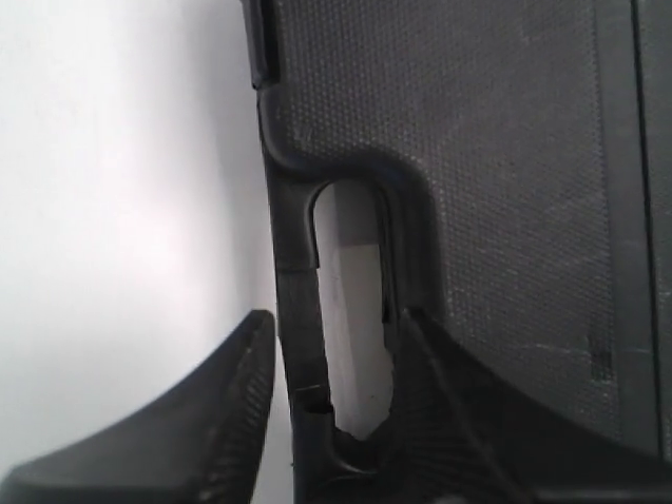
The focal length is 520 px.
Operator: How far back from the lens is the surface at (453, 132)? (Unit: centimeters) No need to be exact.
Robot: approximately 15 centimetres
Operator: Work out how far the surface at (541, 231) is from the surface at (242, 116). (Unit: centimeters) No need to be exact.
Robot: approximately 12 centimetres
Operator: The surface at (366, 396) or the surface at (541, 231): which one is farther away from the camera?
Robot: the surface at (366, 396)
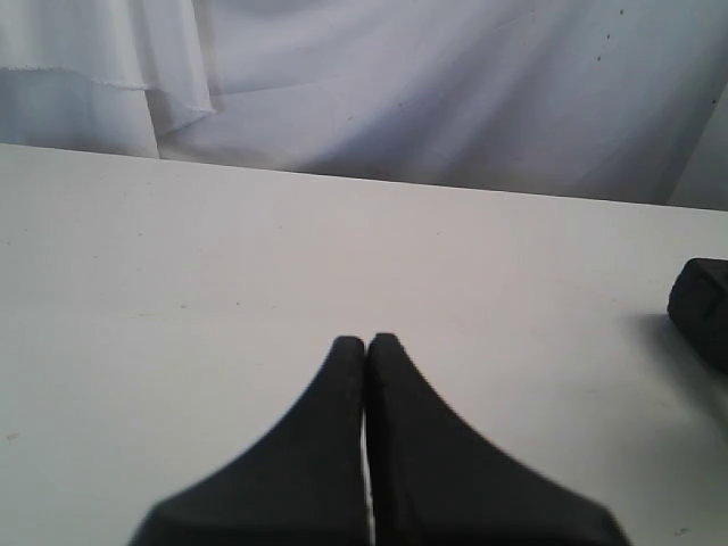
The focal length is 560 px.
Operator: How far back from the lens is the surface at (553, 308)? (Unit: centimeters) No need to be exact.
Robot: approximately 48 centimetres
Operator: Work out how far the surface at (553, 308) is from the surface at (386, 419). (Unit: centimeters) No need to be exact.
Robot: approximately 43 centimetres
Operator: The surface at (139, 256) or the surface at (61, 167): which one is farther away from the camera?
Robot: the surface at (61, 167)
